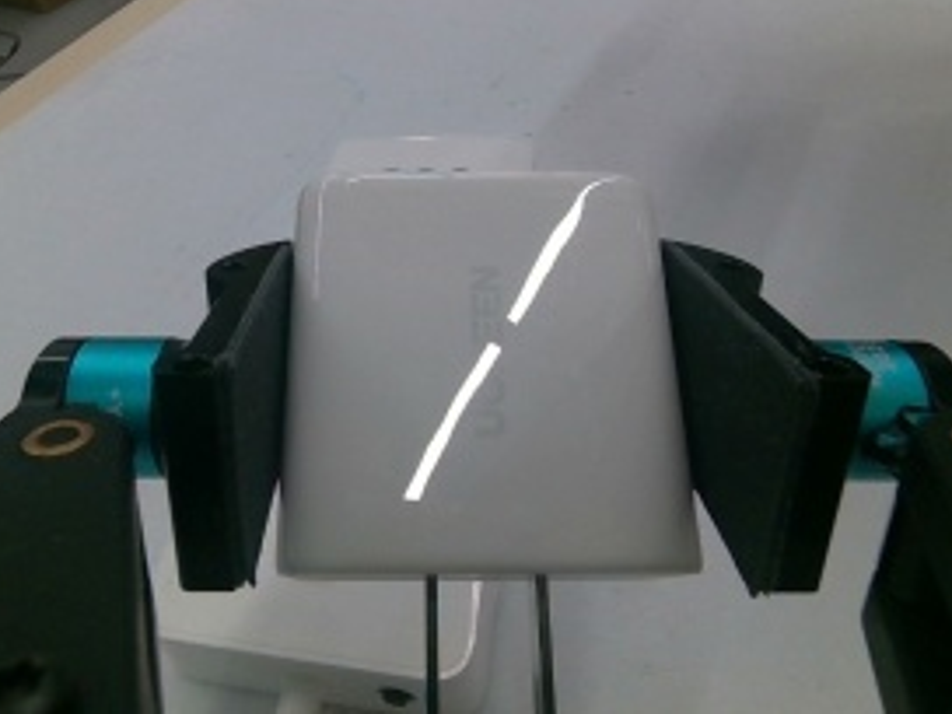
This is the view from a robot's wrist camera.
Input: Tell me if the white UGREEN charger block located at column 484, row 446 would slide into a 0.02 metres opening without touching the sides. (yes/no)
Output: no
